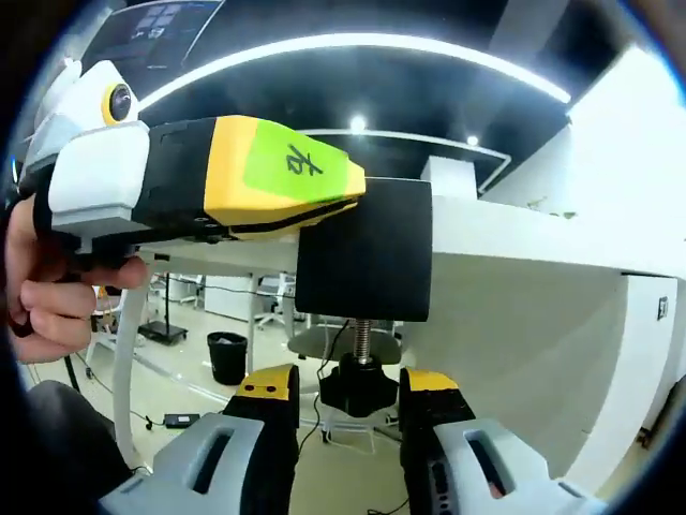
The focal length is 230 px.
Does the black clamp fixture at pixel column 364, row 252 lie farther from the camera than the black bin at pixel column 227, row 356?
no
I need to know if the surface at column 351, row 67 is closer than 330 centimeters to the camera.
yes
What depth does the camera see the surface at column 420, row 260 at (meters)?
0.078 meters
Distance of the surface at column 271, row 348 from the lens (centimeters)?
177.7 centimeters
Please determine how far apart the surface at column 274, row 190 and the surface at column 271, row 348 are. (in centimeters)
202.8 centimeters
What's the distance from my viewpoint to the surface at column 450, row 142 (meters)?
2.762 meters
